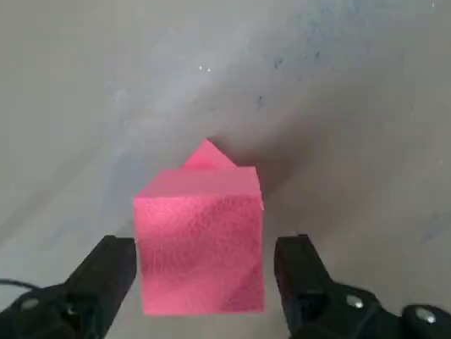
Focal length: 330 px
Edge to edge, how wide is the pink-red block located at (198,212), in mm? 59 millimetres
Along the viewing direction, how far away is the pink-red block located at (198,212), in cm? 15.2 centimetres
